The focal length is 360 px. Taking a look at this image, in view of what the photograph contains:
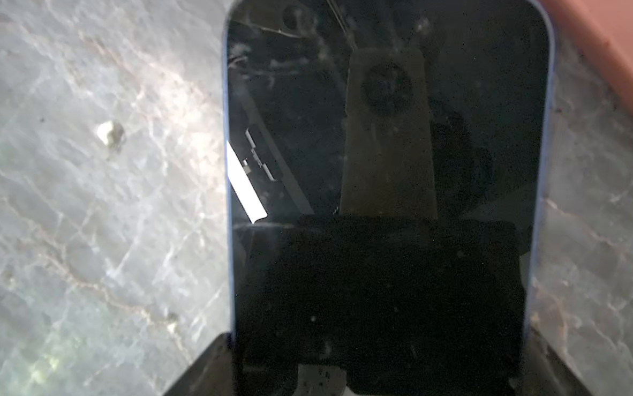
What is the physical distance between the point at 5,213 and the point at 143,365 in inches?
2.02

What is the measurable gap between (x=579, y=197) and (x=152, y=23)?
4.42 inches

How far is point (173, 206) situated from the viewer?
0.101m

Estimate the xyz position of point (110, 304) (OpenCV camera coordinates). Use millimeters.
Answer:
(-53, 25, 110)

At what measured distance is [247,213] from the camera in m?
0.091

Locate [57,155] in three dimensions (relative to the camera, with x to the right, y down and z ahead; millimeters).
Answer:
(-64, -11, 102)

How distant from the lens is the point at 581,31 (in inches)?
2.85

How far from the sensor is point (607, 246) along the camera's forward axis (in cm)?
8.5

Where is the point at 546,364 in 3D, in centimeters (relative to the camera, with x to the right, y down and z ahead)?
(4.8, 3.2, 7.4)

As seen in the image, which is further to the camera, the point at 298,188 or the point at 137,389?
the point at 137,389

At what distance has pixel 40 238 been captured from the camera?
0.109 metres

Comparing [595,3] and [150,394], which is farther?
[150,394]

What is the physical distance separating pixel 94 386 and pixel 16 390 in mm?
21

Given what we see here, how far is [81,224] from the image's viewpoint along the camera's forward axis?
0.347ft

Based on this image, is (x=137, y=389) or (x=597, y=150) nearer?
(x=597, y=150)

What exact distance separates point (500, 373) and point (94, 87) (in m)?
0.118

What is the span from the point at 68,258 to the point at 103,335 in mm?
21

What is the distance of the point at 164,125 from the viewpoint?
0.096 m

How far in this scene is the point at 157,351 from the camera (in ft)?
0.367

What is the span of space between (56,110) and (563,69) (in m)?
0.124

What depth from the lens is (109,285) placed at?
10.9 centimetres
